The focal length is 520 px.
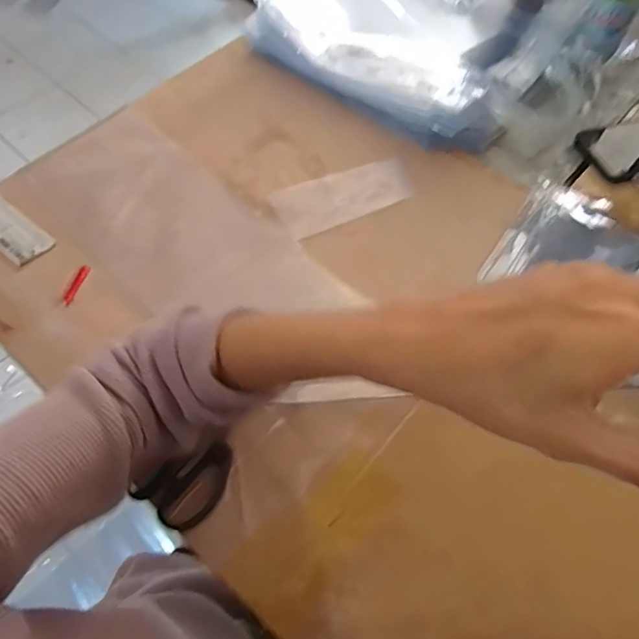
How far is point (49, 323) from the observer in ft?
1.501

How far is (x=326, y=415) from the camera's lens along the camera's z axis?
417 mm

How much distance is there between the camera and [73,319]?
462mm

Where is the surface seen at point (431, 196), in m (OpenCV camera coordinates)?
(0.117, -0.129, 0.540)

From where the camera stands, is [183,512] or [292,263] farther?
[292,263]

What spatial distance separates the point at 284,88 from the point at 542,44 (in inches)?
11.98

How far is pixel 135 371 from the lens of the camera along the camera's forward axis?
31.1cm

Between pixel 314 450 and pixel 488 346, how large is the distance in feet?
0.777

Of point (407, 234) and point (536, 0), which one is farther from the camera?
point (536, 0)

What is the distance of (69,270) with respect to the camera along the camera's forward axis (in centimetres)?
47.9

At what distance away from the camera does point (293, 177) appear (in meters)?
0.540

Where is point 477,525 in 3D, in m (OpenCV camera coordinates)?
(0.113, 0.147, 0.369)

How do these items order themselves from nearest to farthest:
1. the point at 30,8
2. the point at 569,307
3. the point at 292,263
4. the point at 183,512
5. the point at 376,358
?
the point at 569,307 → the point at 376,358 → the point at 183,512 → the point at 292,263 → the point at 30,8

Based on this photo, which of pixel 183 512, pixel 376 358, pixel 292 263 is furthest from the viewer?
pixel 292 263

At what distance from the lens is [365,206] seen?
527mm

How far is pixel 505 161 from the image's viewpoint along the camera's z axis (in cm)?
57.8

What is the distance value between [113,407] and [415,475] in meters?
0.224

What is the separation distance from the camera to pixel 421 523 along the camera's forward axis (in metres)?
0.374

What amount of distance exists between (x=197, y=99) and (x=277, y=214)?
196mm

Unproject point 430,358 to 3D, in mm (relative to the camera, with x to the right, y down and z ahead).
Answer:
(43, 15, 202)

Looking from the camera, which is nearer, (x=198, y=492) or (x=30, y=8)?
(x=198, y=492)

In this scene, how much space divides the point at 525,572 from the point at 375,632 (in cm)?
11.1

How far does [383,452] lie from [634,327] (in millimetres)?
256
